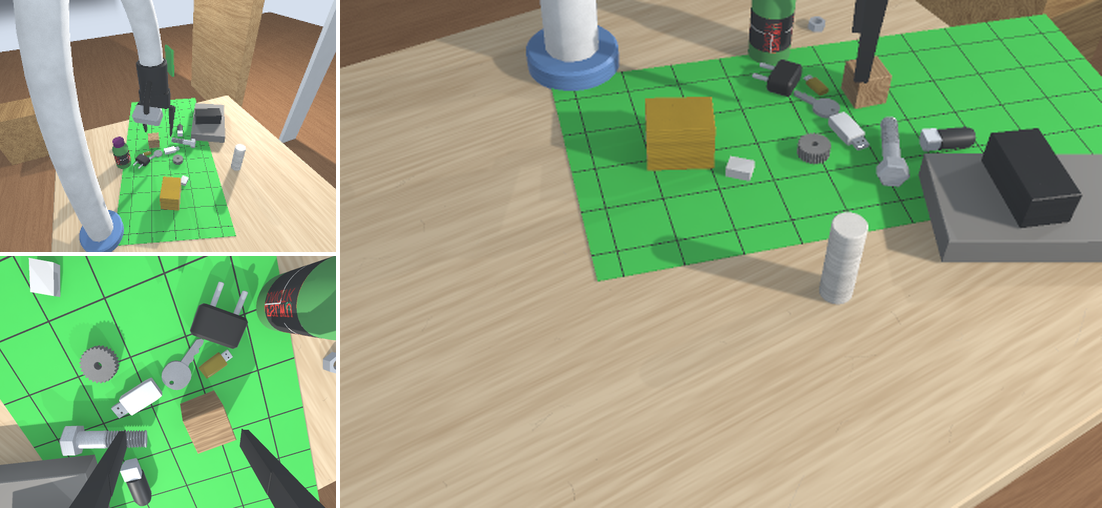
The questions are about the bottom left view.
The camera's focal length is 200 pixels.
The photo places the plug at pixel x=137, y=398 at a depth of 17.6 centimetres.
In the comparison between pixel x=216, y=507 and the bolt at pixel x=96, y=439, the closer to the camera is the bolt at pixel x=96, y=439.
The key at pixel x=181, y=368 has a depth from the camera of 17.5 centimetres.
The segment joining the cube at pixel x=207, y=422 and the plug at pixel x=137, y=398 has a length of 6.2 centimetres.
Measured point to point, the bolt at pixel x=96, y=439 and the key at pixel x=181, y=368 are 9.6 centimetres apart.
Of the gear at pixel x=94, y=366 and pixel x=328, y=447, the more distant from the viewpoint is pixel x=328, y=447.
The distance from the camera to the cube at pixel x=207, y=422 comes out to 15.8 centimetres.
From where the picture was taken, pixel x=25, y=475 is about 18.8 centimetres away.
